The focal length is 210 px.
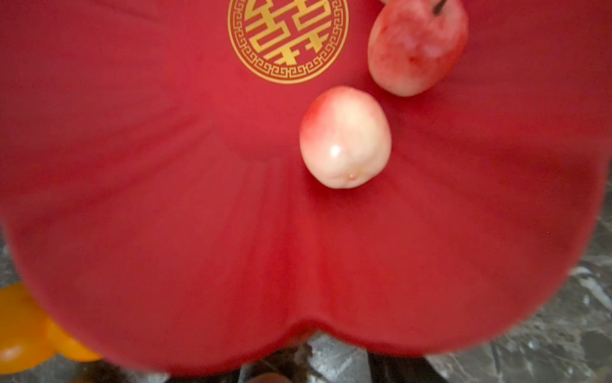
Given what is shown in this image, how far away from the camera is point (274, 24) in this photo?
0.11 metres

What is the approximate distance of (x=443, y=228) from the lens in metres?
0.07

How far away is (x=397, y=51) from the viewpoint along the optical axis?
8.0 centimetres

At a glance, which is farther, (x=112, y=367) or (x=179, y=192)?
(x=112, y=367)

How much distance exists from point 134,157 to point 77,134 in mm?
18

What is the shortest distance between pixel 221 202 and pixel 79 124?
0.06 meters

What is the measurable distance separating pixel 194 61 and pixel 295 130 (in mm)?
60

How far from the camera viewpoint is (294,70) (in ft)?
0.35

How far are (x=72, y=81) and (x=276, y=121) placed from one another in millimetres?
82

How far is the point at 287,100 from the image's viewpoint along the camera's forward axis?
0.347 ft

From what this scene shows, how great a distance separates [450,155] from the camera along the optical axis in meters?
0.08

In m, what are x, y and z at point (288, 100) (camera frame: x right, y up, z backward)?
(-0.008, 0.042, -0.106)

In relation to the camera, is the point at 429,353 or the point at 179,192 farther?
the point at 179,192

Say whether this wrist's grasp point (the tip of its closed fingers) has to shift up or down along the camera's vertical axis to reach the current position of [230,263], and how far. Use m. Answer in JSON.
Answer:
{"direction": "up", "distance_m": 0.029}

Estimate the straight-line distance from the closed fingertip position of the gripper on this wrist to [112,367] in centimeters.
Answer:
10.4

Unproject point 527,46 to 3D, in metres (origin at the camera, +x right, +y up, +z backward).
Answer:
(0.081, 0.049, -0.078)

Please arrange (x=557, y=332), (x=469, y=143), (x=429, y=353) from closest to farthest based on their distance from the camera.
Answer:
(x=429, y=353)
(x=469, y=143)
(x=557, y=332)

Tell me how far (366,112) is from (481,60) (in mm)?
57

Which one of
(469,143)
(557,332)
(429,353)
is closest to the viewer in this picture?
(429,353)

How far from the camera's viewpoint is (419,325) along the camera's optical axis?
0.06 meters

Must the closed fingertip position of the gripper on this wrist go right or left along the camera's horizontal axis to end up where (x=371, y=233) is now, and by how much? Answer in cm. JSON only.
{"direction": "right", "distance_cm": 2.2}

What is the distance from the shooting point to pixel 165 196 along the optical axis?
0.08 meters

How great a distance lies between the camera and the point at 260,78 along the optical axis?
10.6 cm

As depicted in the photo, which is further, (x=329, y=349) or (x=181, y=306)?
(x=329, y=349)

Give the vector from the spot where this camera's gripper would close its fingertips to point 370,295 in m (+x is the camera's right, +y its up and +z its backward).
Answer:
(0.018, 0.023, 0.035)

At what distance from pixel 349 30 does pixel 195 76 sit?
0.08 m

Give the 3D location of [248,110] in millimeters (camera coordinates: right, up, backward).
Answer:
(-28, 37, -106)
